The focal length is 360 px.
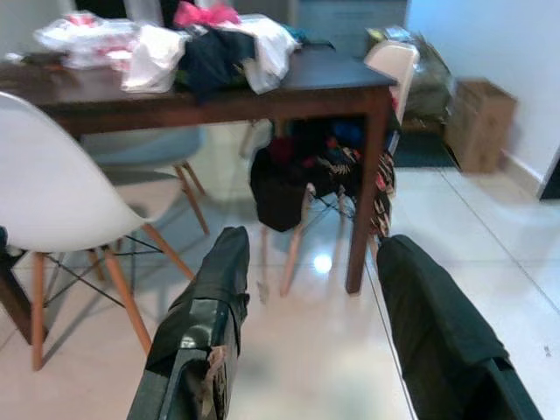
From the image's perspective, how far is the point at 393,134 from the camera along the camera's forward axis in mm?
922

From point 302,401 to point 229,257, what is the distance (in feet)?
2.939

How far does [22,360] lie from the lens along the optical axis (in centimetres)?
95.0

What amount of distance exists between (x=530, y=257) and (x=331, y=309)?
0.770 metres

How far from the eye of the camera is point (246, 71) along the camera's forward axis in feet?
2.230

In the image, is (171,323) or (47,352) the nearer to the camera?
(171,323)

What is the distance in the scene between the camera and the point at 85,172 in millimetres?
603

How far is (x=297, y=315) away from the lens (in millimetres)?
1073

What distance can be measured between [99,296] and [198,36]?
88.7 centimetres

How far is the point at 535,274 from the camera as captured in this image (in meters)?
1.194

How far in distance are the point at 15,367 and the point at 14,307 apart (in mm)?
170

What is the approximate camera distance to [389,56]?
1.013 m

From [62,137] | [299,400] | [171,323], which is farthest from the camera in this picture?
[299,400]

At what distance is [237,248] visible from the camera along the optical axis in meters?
0.087

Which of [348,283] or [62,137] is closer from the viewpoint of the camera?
[62,137]

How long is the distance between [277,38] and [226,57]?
13.7 cm

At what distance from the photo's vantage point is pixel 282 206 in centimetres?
97.8

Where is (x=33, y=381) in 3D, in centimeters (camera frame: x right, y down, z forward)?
(-62.0, 44.6, 89.8)

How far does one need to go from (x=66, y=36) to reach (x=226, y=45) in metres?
0.556

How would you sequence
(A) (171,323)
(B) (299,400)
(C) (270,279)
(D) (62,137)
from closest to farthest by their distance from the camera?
(A) (171,323)
(D) (62,137)
(B) (299,400)
(C) (270,279)

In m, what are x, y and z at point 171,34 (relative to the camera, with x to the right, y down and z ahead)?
(-0.201, -0.318, 0.663)

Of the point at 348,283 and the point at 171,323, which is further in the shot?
the point at 348,283

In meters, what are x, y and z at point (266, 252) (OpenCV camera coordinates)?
(-0.050, 0.177, 1.331)
